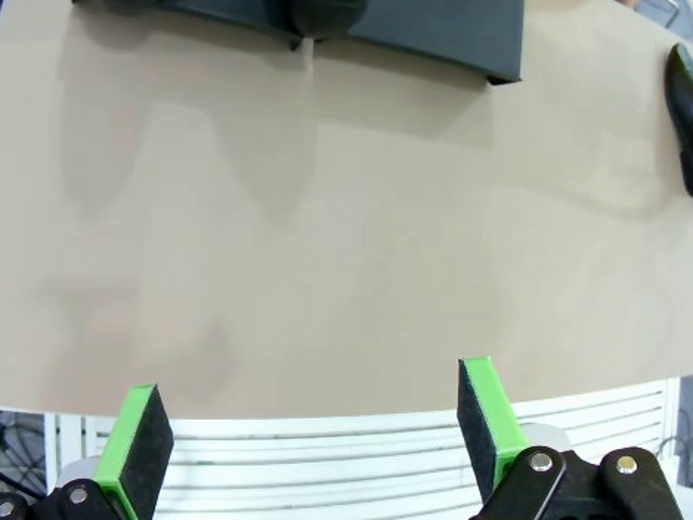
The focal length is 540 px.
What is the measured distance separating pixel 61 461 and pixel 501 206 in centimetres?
57.4

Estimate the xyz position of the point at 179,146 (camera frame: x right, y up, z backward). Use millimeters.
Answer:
(-149, 101, -457)

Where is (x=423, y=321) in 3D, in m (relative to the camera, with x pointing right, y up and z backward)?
(0.078, -0.062, -0.537)

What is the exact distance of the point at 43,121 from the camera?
1.348 feet

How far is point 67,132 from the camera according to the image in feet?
1.37

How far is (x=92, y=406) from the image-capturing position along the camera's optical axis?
16.18 inches

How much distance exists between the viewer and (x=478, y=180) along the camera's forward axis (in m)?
0.58

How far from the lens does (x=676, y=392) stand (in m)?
0.90

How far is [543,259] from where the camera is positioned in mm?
604

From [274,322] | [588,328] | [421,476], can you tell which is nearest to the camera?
[274,322]

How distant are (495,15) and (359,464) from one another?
1.807ft

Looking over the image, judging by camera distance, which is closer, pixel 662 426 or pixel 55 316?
pixel 55 316

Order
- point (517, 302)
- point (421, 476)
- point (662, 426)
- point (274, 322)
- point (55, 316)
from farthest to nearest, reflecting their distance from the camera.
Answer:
point (662, 426)
point (421, 476)
point (517, 302)
point (274, 322)
point (55, 316)

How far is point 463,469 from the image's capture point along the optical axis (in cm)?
69.8

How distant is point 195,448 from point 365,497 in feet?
0.75

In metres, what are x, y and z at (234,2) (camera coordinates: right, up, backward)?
(-0.095, 0.223, -0.420)

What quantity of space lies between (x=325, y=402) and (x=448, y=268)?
0.19 metres

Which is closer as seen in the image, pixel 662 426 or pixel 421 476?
pixel 421 476

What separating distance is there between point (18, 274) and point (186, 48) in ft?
0.85

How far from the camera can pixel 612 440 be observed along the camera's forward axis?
814 mm

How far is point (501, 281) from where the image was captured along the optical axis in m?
0.58

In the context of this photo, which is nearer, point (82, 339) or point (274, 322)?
point (82, 339)

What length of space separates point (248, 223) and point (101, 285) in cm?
14.3
